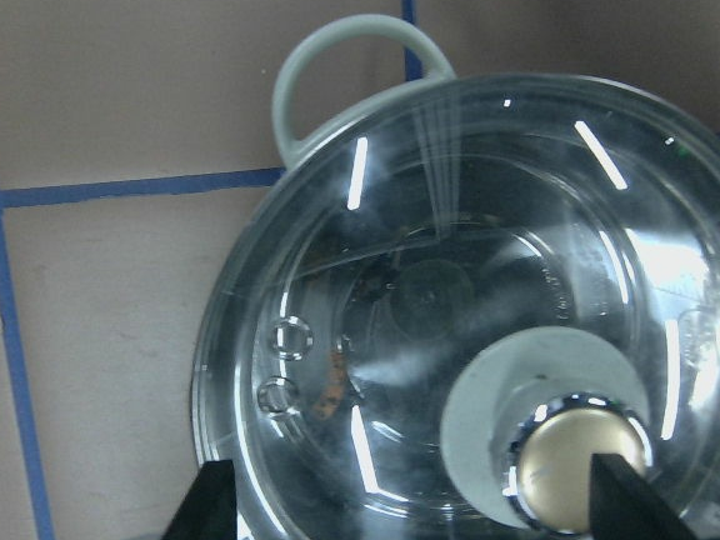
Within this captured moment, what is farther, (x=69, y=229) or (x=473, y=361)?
(x=69, y=229)

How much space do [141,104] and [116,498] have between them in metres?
0.237

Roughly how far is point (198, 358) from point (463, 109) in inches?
5.44

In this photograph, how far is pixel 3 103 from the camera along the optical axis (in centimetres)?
31.7

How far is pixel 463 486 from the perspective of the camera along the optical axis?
19.3 cm

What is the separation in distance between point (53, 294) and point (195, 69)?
15.3cm

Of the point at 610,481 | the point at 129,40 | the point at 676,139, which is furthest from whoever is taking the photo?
the point at 129,40

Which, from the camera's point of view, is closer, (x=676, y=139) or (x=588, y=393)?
(x=588, y=393)

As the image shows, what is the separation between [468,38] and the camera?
12.85 inches

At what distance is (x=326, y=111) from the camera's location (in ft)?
1.077

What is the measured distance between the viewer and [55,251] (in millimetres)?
332

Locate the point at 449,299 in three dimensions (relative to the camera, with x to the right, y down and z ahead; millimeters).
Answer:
(49, 16, 316)

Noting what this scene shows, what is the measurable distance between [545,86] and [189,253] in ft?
0.711

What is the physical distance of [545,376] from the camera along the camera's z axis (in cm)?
19.0

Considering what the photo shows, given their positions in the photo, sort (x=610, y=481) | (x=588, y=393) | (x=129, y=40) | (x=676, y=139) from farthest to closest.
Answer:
(x=129, y=40), (x=676, y=139), (x=588, y=393), (x=610, y=481)

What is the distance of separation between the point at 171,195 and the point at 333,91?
4.30 inches

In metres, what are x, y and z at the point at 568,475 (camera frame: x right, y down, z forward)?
(0.062, 0.061, 0.172)

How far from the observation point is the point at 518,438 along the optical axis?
0.173m

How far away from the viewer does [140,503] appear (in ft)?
1.178

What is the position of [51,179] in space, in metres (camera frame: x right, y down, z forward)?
(-0.173, -0.051, 0.325)

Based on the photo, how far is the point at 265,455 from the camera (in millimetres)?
242

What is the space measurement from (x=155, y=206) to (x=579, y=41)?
0.262 m
